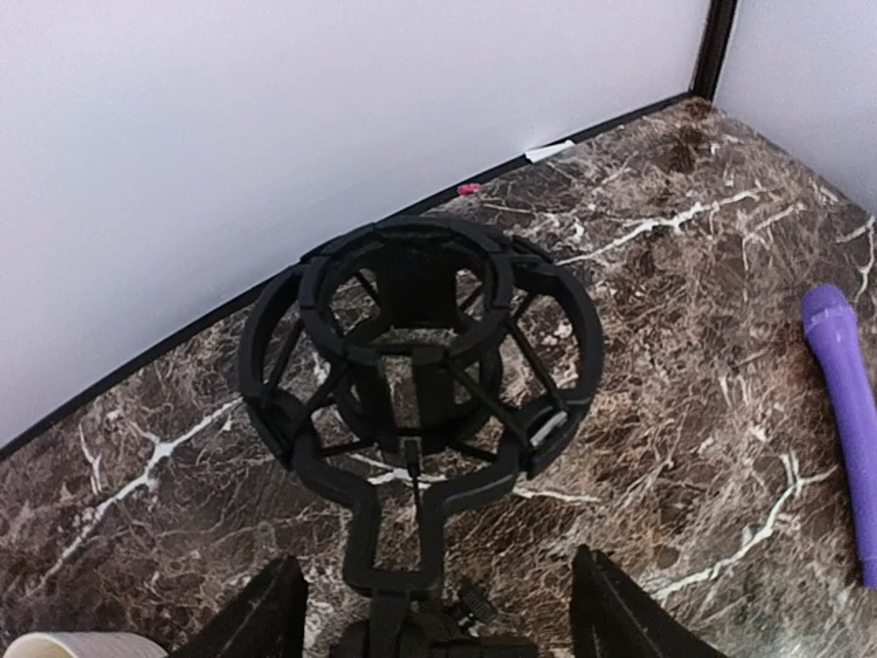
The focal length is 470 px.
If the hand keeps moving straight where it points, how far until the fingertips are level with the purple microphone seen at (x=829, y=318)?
About 18.5 cm.
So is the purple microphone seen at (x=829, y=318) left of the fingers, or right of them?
Right.
